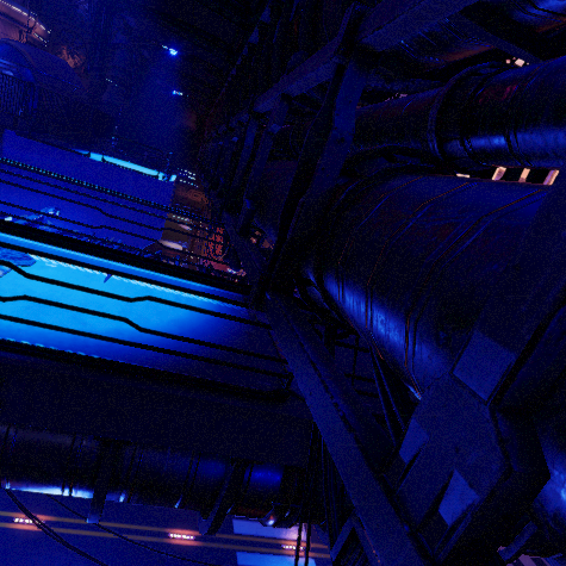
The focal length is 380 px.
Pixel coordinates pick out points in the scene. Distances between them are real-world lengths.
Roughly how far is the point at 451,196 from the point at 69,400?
3.70m

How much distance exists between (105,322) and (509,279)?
16.3 feet

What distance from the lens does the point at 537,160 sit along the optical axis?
110 inches

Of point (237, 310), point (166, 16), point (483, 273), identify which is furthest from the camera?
point (166, 16)

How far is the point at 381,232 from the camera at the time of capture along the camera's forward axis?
2.47 metres

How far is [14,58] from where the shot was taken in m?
22.5

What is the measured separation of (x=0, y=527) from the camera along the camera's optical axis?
13.2 m

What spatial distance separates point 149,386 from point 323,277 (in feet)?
6.91

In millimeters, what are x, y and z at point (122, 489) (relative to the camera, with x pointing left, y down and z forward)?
(1996, 2552, 4397)

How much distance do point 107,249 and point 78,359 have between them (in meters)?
1.22

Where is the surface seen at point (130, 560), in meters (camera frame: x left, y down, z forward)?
(6.05, 11.00, 13.96)

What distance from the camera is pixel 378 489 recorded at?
142 cm

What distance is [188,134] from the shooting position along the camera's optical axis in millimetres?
42771

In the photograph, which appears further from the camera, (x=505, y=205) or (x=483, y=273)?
(x=505, y=205)

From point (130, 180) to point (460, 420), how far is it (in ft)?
60.3

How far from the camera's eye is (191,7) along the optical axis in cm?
1190

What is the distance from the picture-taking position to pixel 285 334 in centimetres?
274

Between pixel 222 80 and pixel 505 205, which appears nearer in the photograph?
pixel 505 205

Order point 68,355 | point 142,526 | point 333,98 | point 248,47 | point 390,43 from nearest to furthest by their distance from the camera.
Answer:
point 390,43, point 333,98, point 68,355, point 248,47, point 142,526

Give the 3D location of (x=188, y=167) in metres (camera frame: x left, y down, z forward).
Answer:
(11.28, -13.47, 44.62)

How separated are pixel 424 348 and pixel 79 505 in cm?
1884

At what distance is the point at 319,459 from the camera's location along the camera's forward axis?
14.8 feet
